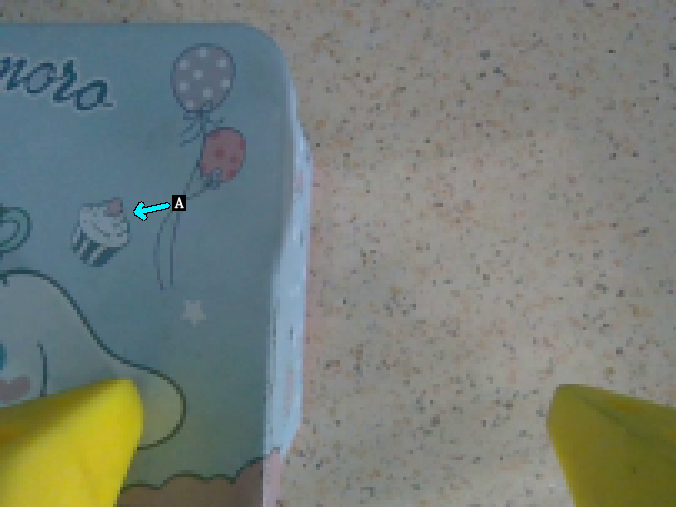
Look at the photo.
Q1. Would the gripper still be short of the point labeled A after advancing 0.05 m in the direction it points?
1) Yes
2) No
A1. 2) No

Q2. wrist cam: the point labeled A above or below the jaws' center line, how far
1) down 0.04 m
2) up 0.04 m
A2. 2) up 0.04 m

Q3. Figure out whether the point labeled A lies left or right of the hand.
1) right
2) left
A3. 2) left

